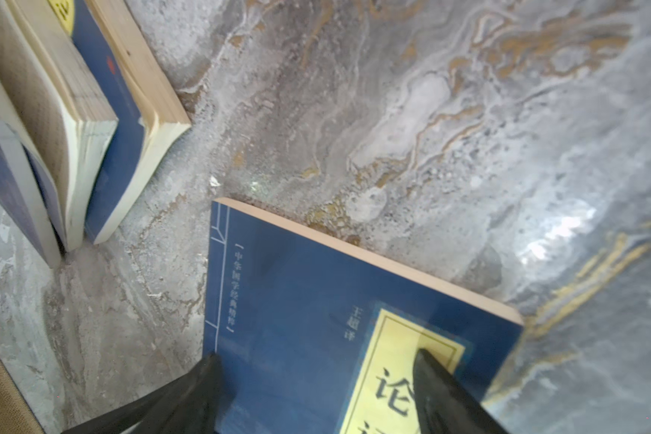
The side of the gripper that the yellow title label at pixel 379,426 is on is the right.
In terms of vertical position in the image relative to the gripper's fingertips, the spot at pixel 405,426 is further down.
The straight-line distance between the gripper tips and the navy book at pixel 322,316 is 2.1 centimetres.
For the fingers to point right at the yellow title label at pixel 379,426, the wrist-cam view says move down.
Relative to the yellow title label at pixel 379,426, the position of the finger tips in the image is higher.
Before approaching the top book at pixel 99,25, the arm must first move 10.8 centimetres left and 11.3 centimetres up.
